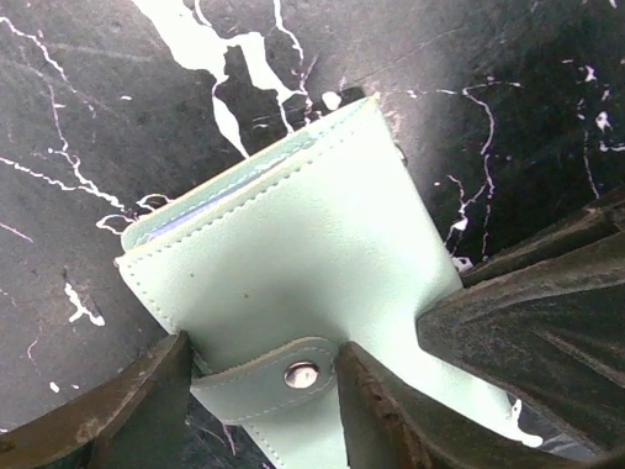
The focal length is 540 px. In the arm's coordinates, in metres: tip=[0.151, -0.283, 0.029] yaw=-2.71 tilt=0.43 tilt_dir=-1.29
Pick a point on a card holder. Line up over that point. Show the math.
Card holder: at (311, 257)
Where the gripper would land: (260, 348)
Offset right in the picture ~ 0.013 m
Offset up in the picture ~ 0.028 m
Picture right, in the arm's axes = (cos(yaw), sin(yaw)) = (cos(-2.71), sin(-2.71)) = (-0.908, -0.418)
Picture up, in the arm's axes = (-sin(yaw), cos(yaw)) = (0.418, -0.908)
Move = offset right * picture right + offset up * picture up = 0.013 * (-0.908, -0.418) + 0.028 * (0.418, -0.908) = (0.000, -0.031) m
New position = tip + move = (0.151, -0.283) + (0.000, -0.031) = (0.151, -0.314) m
Distance to move = sqrt(0.000**2 + (-0.031)**2) = 0.031 m
Lined up to begin with (within 0.02 m)? 0.031 >= 0.02, so no
